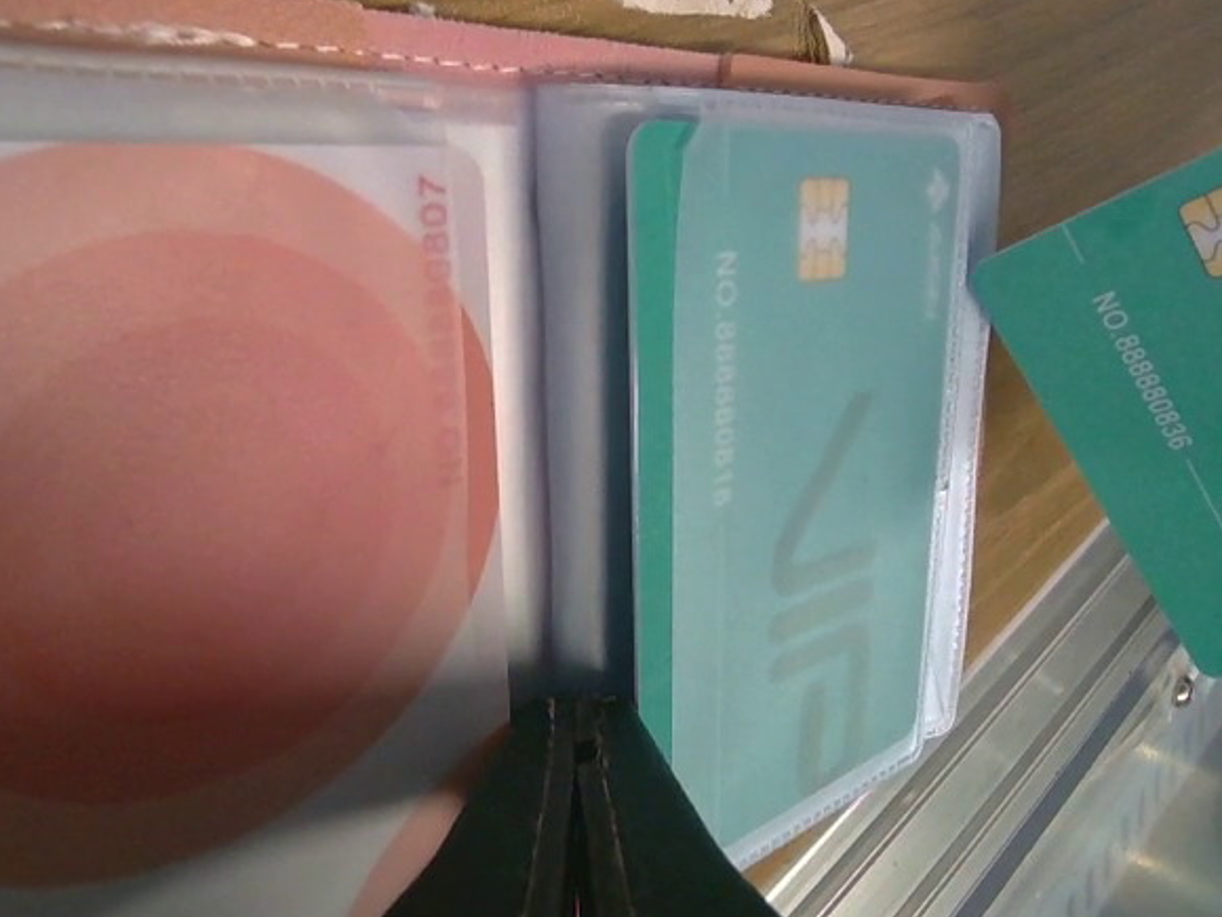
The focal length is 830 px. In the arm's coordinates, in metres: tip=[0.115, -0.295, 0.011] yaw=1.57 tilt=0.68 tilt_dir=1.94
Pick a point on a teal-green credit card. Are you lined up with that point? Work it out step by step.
Teal-green credit card: at (797, 262)
Spot straight below the gripper: (568, 743)
Gap right in the picture ≈ 0.025 m
Gap up in the picture ≈ 0.054 m
Picture right, in the arm's axes = (cos(yaw), sin(yaw)) = (cos(1.57), sin(1.57)) = (0.001, 1.000)
Picture up, in the arm's axes = (-sin(yaw), cos(yaw)) = (-1.000, 0.001)
Move = gap right * picture right + gap up * picture up = 0.025 * (0.001, 1.000) + 0.054 * (-1.000, 0.001) = (-0.054, 0.025) m
Goal = tip + move = (0.115, -0.295) + (-0.054, 0.025) = (0.061, -0.270) m
Length of the move = sqrt((-0.054)^2 + 0.025^2) = 0.060 m
Lined up (within 0.02 m)? 0.060 >= 0.02, so no
